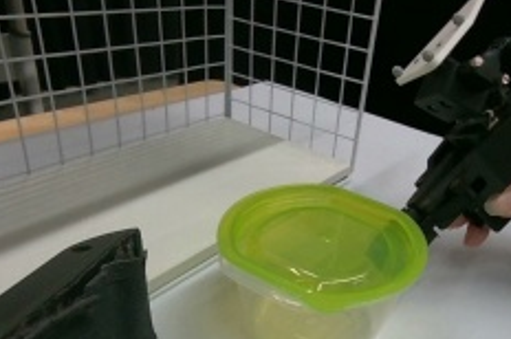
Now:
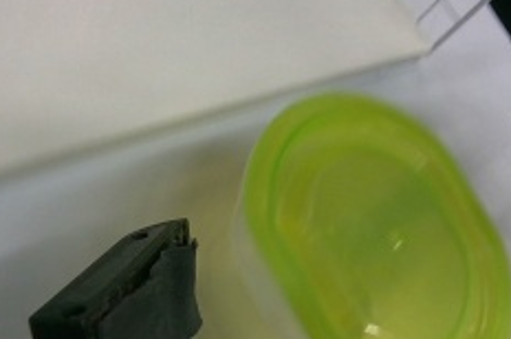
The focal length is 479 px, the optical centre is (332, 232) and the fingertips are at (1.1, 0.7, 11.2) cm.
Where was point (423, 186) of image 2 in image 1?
[333, 210]
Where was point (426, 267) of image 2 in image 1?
[352, 241]
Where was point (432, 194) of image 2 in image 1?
[340, 211]
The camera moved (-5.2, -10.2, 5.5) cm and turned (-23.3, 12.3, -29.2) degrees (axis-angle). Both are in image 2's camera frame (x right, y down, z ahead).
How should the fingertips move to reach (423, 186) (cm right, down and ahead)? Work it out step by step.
Match in image 1: (333, 210)
Lens distortion: small
With the camera's turn undone = (333, 210) rotated by (23.3, -12.3, 29.2) degrees = (292, -19)
Shift in y = -19 − 186 = -205 px
Pixels from centre = -19 − 232 = -251 px
Depth = (focal length × move down − pixels from centre × move ahead) / shift = (479 × (-10.2) − (-251) × 5.5) / (-205) = (-4885.8 − (-1380.5)) / (-205) = -3505.3 / (-205) = 17.1 cm
Right of the camera = (x − centre x) × depth / focal length = (423 − 332) × 17.1 / 479 = 3.2 cm
Down from the camera = (y − centre y) × depth / focal length = (186 − 232) × 17.1 / 479 = -1.6 cm
Offset = (right, down, depth) − fingertips = (3.2, -1.6, 17.1) − (1.1, 0.7, 11.2) = (2.1, -2.3, 5.9) cm
If I closed now, would that point be between the fingertips? no
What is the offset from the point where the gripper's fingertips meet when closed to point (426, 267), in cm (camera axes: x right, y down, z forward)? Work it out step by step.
Match in image 1: (352, 241)
Lens distortion: small
With the camera's turn undone = (352, 241) rotated by (23.3, -12.3, 29.2) degrees = (294, 26)
Shift in y = 26 − 267 = -241 px
Pixels from centre = 26 − 232 = -206 px
Depth = (focal length × move down − pixels from centre × move ahead) / shift = (479 × (-10.2) − (-206) × 5.5) / (-241) = (-4885.8 − (-1133)) / (-241) = -3752.8 / (-241) = 15.6 cm
Right of the camera = (x − centre x) × depth / focal length = (426 − 332) × 15.6 / 479 = 3.1 cm
Down from the camera = (y − centre y) × depth / focal length = (267 − 232) × 15.6 / 479 = 1.1 cm
Offset = (right, down, depth) − fingertips = (3.1, 1.1, 15.6) − (1.1, 0.7, 11.2) = (2.0, 0.4, 4.4) cm
If I closed now, would that point be between the fingertips? no
